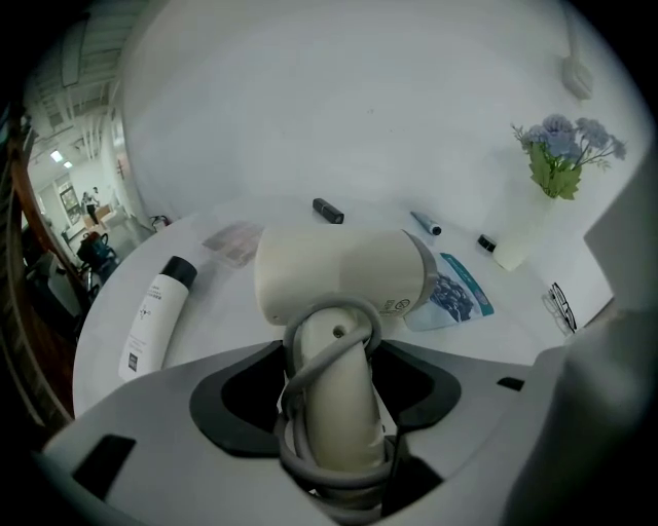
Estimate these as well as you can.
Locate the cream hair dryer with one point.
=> (339,283)
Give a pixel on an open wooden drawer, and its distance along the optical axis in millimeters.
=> No open wooden drawer in this image.
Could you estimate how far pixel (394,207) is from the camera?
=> About 376 millimeters.
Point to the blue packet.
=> (459,293)
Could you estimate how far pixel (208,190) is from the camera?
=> About 617 millimeters.
